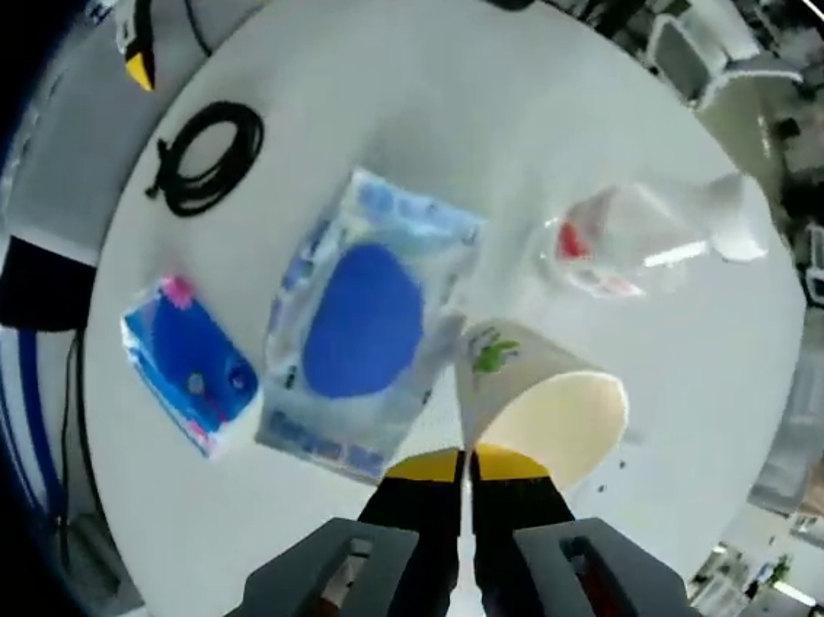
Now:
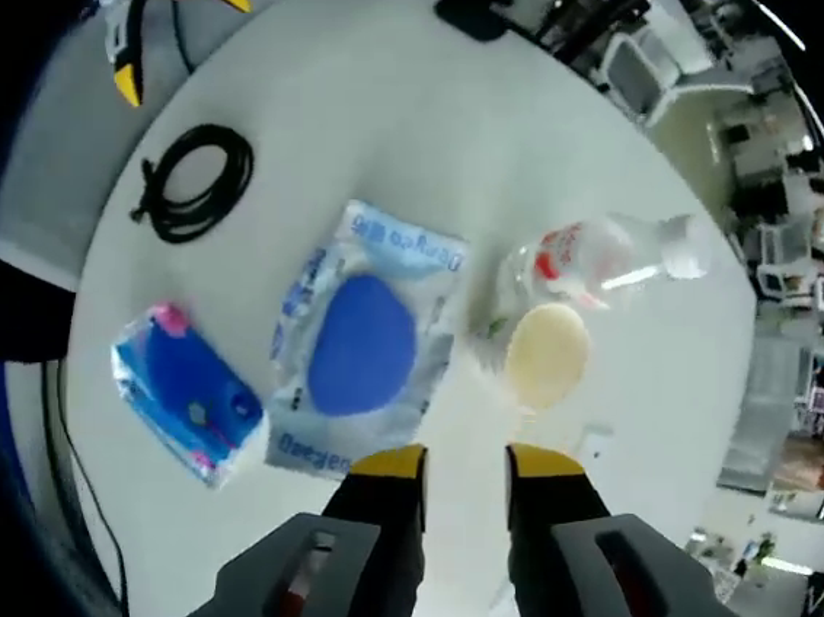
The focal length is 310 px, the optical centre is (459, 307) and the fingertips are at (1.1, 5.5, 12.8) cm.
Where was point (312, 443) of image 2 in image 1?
[303, 424]
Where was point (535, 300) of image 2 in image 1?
[558, 281]
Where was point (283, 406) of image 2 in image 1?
[277, 383]
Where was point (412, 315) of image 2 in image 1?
[420, 290]
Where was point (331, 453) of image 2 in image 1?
[322, 437]
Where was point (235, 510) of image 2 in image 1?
[225, 485]
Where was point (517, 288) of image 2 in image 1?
[539, 267]
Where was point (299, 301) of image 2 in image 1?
[299, 275]
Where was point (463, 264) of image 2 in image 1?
[479, 238]
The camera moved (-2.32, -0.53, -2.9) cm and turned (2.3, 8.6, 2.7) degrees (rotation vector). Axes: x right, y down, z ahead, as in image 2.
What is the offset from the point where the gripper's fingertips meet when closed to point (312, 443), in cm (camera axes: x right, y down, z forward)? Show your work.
Match in image 1: (303, 424)
Lens distortion: large, but it mostly cancels out here
Without the rotation = (303, 424) rotated by (-2.3, -8.6, -2.7) degrees = (243, 460)
Disparity in x = 243 - 312 = -69 px
Pixels from centre = 243 - 459 = -216 px
Depth = (focal length × move right - pixels from centre × move ahead) / disparity = (310 × (-2.32) - (-216) × (-2.9)) / (-69) = (-719.2 - 626.4) / (-69) = -1345.6 / (-69) = 19.5 cm
Right of the camera ≈ -11.0 cm
Down from the camera ≈ 10.2 cm
From the fingertips = (right, down, depth) - fingertips = (-11.0, 10.2, 19.5) - (1.1, 5.5, 12.8) = (-12.1, 4.7, 6.7) cm
Would the fingertips close on that exact spot? no
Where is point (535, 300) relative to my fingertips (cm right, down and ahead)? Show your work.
Match in image 1: (558, 281)
Lens distortion: small
Without the rotation = (558, 281) rotated by (-2.3, -8.6, -2.7) degrees = (508, 291)
Disparity in x = 508 - 535 = -27 px
Pixels from centre = 508 - 459 = 49 px
Depth = (focal length × move right - pixels from centre × move ahead) / disparity = (310 × (-2.32) - 49 × (-2.9)) / (-27) = (-719.2 - (-142.1)) / (-27) = -577.1 / (-27) = 21.4 cm
Right of the camera ≈ 5.4 cm
Down from the camera ≈ -0.5 cm
From the fingertips = (right, down, depth) - fingertips = (5.4, -0.5, 21.4) - (1.1, 5.5, 12.8) = (4.3, -6.0, 8.6) cm
Would the fingertips close on that exact spot? no
